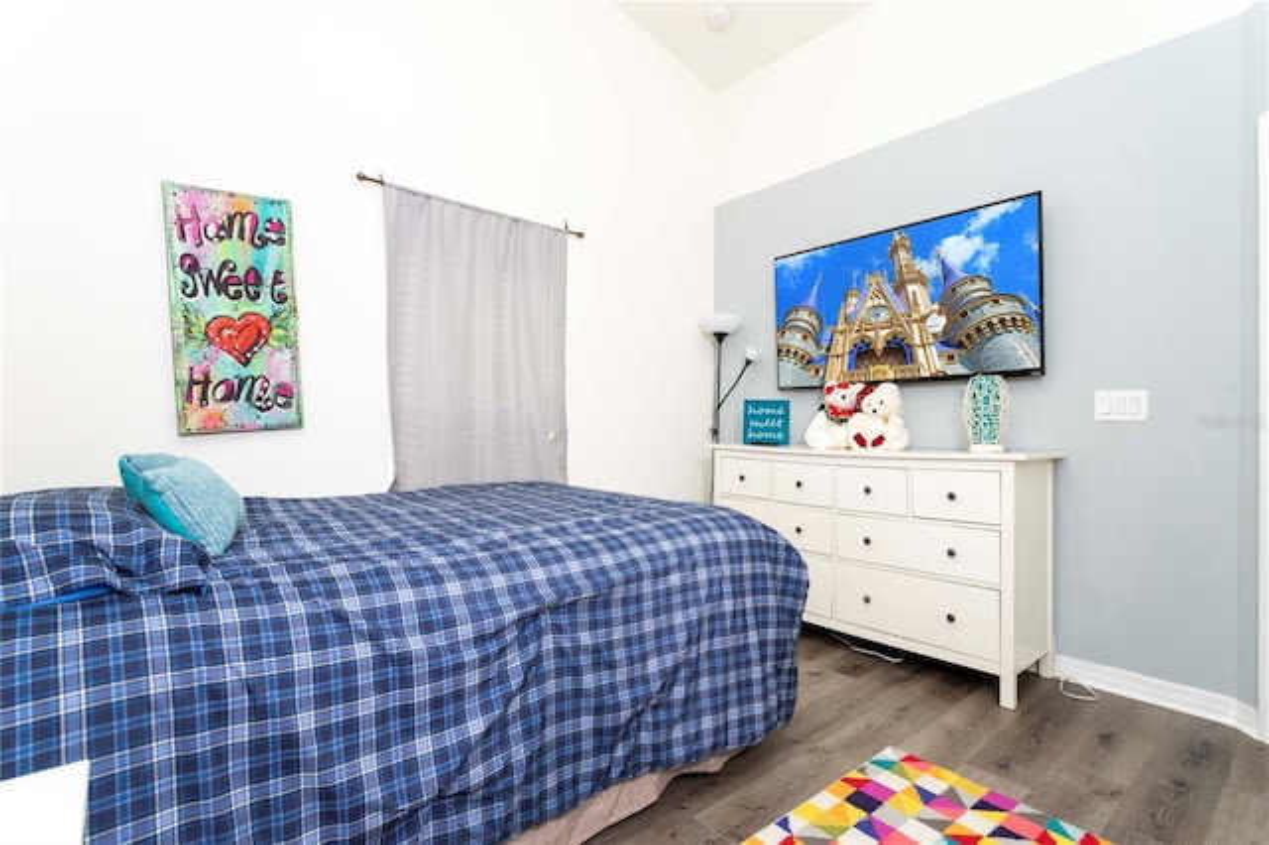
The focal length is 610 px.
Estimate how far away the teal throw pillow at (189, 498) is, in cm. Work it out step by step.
Edges: (121, 456), (236, 536)
True span ≈ 27.1 cm
Span in pixels = √((236 − 121)² + (536 − 456)²) = 140 px
Distance = focal length × true span / span in pixels = 610 × 27.1 / 140 = 118.1 cm
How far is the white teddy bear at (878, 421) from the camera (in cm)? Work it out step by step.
Edges: (878, 383), (878, 451)
True span ≈ 30.0 cm
Span in pixels = 451 − 383 = 68 px
Distance = focal length × true span / span in pixels = 610 × 30.0 / 68 = 269.1 cm
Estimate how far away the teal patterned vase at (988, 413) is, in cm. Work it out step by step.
Edges: (986, 374), (986, 452)
True span ≈ 30.4 cm
Span in pixels = 452 − 374 = 78 px
Distance = focal length × true span / span in pixels = 610 × 30.4 / 78 = 237.7 cm
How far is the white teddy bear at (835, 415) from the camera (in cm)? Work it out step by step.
Edges: (846, 382), (824, 449)
True span ≈ 33.4 cm
Span in pixels = √((846 − 824)² + (449 − 382)²) = 71 px
Distance = focal length × true span / span in pixels = 610 × 33.4 / 71 = 287.0 cm
